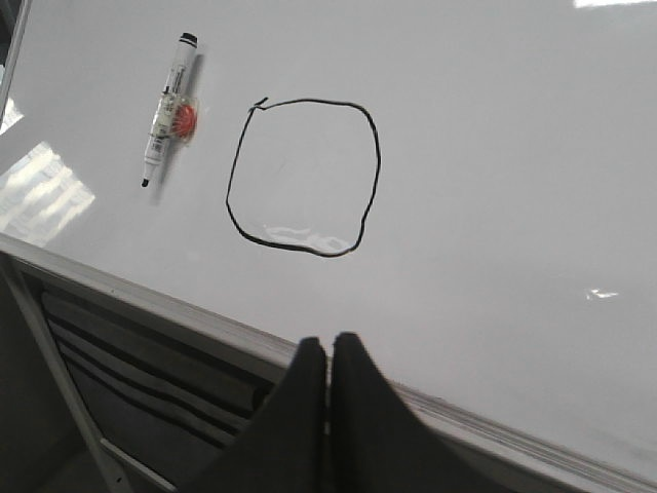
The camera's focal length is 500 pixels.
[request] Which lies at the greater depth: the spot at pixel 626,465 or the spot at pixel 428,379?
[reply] The spot at pixel 428,379 is further.
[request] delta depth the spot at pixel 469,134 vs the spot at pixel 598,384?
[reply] Around 5.1 cm, I think.
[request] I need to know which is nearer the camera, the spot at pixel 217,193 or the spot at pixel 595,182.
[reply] The spot at pixel 595,182 is closer to the camera.
